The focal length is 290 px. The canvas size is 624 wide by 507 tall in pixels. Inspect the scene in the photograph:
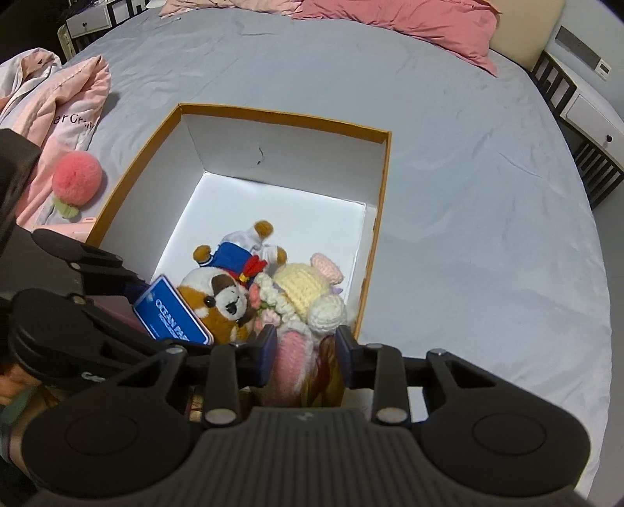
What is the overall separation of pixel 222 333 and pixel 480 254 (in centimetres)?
31.2

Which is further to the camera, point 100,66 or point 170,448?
point 100,66

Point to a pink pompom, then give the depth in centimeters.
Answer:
(76, 178), 29.6 centimeters

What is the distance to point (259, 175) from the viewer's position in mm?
334

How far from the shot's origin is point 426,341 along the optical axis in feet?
0.906

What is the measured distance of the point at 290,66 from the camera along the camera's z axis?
50.8 centimetres

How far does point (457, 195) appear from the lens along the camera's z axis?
1.211 ft

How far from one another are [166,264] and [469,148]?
0.488 meters

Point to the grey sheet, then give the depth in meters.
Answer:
(467, 195), 0.371 meters

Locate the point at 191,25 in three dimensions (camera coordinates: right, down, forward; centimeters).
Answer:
(-37.3, -75.2, 66.0)

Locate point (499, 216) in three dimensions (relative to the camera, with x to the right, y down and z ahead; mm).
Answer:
(277, -64, 359)

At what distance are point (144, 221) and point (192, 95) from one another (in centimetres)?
33.2

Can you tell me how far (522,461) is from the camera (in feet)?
0.113

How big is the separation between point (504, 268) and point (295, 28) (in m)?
0.776

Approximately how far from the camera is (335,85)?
18.72 inches

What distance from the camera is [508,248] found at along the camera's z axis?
336 mm

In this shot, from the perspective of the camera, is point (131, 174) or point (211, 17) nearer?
point (131, 174)

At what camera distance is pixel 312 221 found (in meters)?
0.326

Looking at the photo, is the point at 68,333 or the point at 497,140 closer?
the point at 68,333
